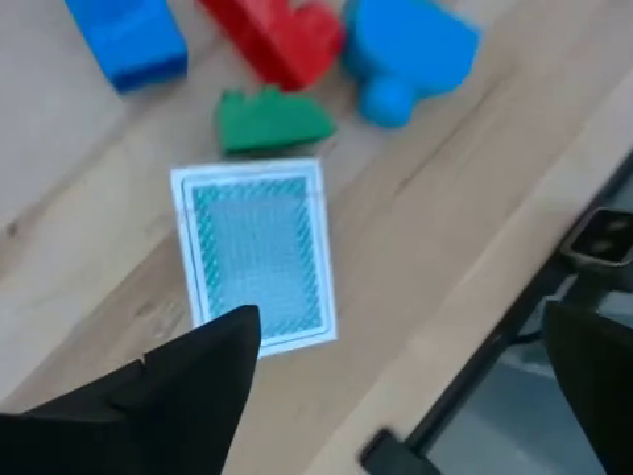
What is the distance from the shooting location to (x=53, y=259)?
0.189m

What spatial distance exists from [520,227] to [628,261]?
2.47 inches

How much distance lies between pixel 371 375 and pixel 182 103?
17.1 centimetres

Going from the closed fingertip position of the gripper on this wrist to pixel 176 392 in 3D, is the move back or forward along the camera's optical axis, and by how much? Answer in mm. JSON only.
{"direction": "back", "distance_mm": 37}

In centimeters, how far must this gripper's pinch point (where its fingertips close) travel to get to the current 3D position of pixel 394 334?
14.2

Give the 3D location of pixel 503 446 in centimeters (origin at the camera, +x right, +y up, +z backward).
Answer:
(13.1, -14.7, -28.5)

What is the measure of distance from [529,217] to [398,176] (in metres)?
0.099

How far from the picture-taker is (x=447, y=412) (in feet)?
0.855

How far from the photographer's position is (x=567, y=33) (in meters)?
0.255

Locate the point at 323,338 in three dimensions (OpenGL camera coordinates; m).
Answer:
(0.004, -0.049, -0.210)

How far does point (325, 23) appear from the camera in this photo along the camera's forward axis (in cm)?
18.6

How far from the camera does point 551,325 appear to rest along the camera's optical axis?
9.6cm

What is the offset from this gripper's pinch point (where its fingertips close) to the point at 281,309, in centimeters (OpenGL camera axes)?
(-3.7, -1.4, -9.6)

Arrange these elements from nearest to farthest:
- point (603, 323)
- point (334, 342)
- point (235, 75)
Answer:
point (603, 323)
point (235, 75)
point (334, 342)

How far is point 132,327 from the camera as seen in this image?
7.93 inches

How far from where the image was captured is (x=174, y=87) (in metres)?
0.195

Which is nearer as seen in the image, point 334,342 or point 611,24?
point 334,342

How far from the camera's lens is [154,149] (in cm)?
19.5

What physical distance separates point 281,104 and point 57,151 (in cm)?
9.4

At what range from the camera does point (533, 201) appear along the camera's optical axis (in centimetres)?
26.1

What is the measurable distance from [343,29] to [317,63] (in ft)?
0.083

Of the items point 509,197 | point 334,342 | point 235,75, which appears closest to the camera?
point 235,75

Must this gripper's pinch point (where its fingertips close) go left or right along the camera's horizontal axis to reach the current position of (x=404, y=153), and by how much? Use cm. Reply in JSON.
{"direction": "right", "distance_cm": 2.7}

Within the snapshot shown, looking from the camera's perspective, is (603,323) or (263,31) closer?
(603,323)

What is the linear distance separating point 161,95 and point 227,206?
2.23 inches

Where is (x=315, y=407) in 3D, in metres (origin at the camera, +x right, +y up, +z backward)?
(0.000, -0.092, -0.233)

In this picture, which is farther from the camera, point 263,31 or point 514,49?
point 514,49
